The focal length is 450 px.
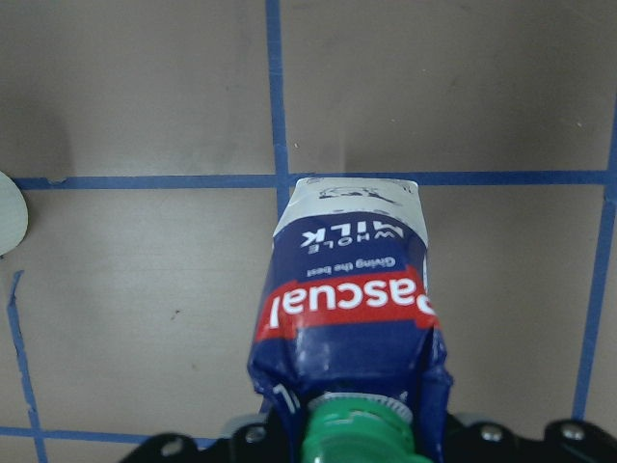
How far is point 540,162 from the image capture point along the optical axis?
316mm

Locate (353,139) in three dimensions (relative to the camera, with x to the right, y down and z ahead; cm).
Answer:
(2.8, -6.5, 32.4)

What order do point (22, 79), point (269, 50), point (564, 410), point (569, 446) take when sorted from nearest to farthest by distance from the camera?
1. point (569, 446)
2. point (269, 50)
3. point (22, 79)
4. point (564, 410)

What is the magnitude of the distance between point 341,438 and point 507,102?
0.898 feet

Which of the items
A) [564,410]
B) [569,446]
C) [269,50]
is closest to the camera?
[569,446]

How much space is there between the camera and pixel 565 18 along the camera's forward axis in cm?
29.1

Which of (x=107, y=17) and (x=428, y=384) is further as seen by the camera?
(x=107, y=17)

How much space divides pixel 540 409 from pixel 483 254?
14.4cm

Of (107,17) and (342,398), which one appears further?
(107,17)

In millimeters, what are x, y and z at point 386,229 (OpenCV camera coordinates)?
(25, 0, 156)

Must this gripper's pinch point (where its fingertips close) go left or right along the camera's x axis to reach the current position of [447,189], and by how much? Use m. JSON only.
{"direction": "right", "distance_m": 0.087}

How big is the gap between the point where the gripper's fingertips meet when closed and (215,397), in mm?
266

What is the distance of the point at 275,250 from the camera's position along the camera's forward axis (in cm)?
16.6

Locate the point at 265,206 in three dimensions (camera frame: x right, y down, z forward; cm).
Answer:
(-3.7, -1.7, 34.3)

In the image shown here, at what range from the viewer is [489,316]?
1.141 feet

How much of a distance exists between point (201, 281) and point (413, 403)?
0.891 feet

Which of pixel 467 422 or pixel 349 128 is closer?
pixel 467 422

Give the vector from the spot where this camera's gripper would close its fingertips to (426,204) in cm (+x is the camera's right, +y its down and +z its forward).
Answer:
(7.3, -7.8, 17.1)

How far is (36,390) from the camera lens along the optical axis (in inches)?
16.06

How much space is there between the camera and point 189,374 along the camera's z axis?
38.7cm

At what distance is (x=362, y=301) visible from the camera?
12.6cm

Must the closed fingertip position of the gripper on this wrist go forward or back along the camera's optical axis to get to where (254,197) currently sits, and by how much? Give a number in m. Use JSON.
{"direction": "forward", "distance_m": 0.183}

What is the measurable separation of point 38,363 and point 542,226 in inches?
17.35

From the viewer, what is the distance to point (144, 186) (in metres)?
0.348

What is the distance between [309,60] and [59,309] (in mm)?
296

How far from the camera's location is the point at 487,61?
30.3 centimetres

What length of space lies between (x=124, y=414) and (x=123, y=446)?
3.5 centimetres
